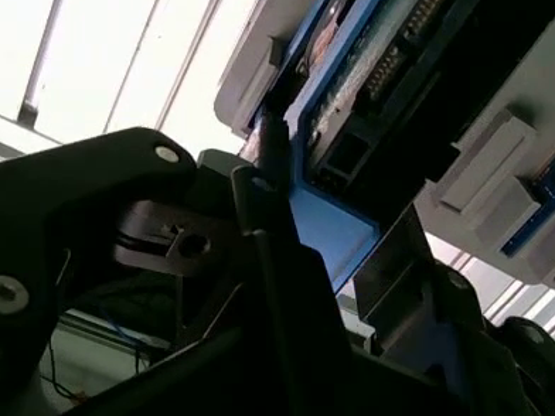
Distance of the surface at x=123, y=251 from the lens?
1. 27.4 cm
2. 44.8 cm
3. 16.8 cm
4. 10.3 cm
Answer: 4. 10.3 cm
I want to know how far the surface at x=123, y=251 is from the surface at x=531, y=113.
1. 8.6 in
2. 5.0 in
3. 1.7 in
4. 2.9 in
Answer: 1. 8.6 in
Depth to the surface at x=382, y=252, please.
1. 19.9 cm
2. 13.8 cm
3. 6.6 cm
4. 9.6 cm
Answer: 2. 13.8 cm
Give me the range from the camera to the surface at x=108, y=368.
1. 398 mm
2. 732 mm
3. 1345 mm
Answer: 3. 1345 mm
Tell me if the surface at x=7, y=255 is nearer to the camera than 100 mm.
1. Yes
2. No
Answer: 1. Yes
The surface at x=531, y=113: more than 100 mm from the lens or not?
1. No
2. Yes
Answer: 2. Yes
